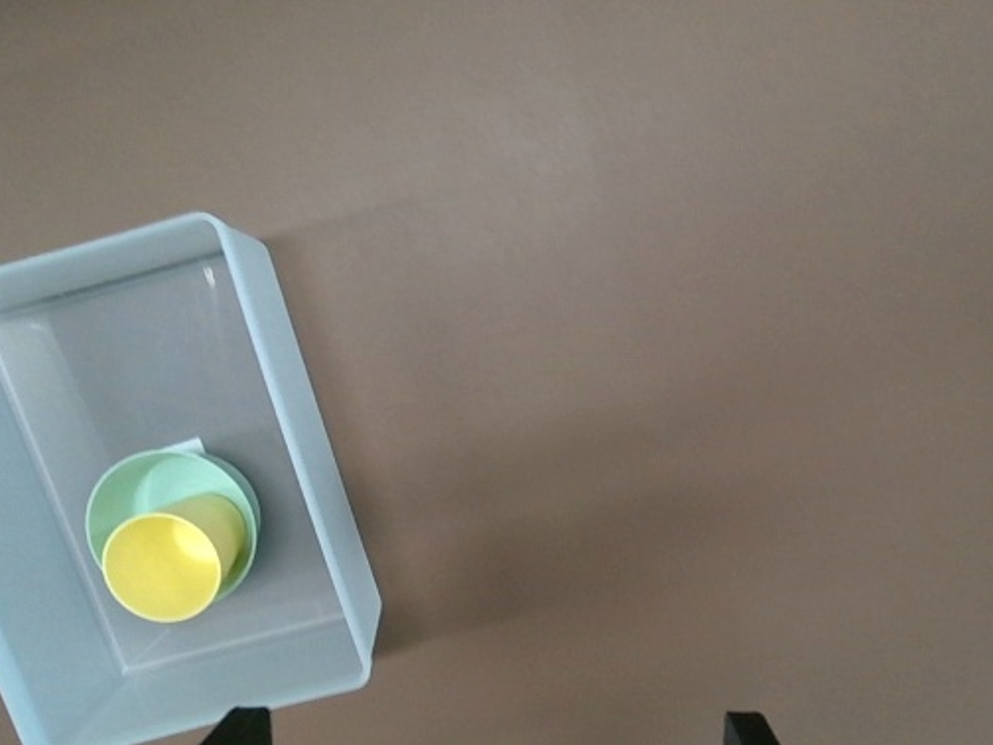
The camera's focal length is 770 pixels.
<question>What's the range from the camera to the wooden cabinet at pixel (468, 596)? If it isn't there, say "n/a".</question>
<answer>n/a</answer>
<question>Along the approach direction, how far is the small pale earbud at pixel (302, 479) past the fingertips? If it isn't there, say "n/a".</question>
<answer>n/a</answer>
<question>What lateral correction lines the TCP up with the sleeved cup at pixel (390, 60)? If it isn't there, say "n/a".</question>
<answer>n/a</answer>
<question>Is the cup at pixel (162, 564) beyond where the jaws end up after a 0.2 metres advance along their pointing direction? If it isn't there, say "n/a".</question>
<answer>Yes.</answer>
